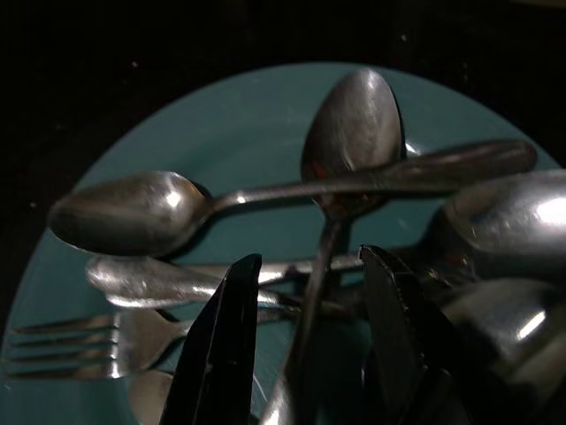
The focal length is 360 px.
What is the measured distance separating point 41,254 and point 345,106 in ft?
0.410

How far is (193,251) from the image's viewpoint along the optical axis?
0.444ft

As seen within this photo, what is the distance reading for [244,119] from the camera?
0.509 feet

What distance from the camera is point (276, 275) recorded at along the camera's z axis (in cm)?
10.4

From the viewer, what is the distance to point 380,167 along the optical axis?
0.119m

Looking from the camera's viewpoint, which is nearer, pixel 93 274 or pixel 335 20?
pixel 93 274

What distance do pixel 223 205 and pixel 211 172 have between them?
0.024 meters

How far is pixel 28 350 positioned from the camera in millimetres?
118

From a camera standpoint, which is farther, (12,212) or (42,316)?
(12,212)

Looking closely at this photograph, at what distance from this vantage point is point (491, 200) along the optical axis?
0.102 meters

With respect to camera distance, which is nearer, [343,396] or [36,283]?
[343,396]

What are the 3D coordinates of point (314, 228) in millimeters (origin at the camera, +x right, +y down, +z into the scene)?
(10, 8, 117)

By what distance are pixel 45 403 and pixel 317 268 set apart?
0.313ft

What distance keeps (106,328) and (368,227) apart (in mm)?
93

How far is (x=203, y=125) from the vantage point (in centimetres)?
15.5

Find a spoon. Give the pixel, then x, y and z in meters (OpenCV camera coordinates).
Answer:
(340, 189), at (0.017, -0.005, 0.107)

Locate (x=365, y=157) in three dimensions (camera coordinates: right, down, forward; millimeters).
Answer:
(30, -17, 131)

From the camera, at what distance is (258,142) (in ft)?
0.509

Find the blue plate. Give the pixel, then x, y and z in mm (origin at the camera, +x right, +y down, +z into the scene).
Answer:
(221,132), at (-27, -31, 155)
